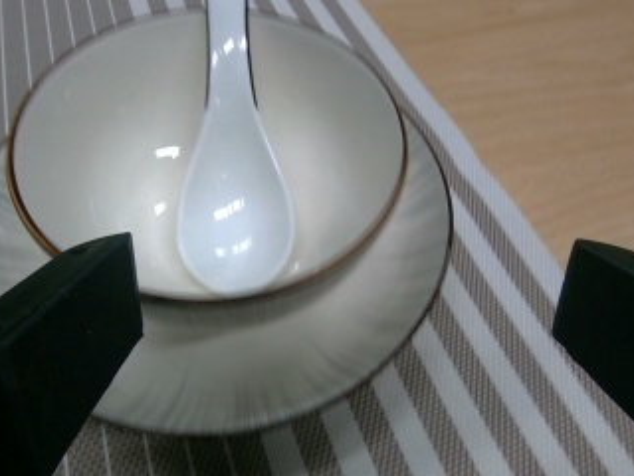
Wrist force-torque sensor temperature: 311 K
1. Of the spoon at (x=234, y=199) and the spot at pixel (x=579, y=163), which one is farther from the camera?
spot at pixel (x=579, y=163)
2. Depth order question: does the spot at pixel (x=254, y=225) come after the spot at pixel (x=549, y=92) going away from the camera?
no
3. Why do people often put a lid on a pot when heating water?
A lid keeps the heat in, so the water boils sooner.
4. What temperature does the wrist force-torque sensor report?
The wrist force-torque sensor reports a temperature of 311 K.
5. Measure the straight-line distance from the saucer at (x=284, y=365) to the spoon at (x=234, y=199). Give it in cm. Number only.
6.4
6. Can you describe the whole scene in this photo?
A pale bowl with a white spoon in it sits on a matching plate, on a striped mat over a wooden-looking surface. Two dark gripper fingers show at the left and right edges of the view.
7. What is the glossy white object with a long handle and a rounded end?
A spoon
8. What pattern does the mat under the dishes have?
Grey-brown and white stripes
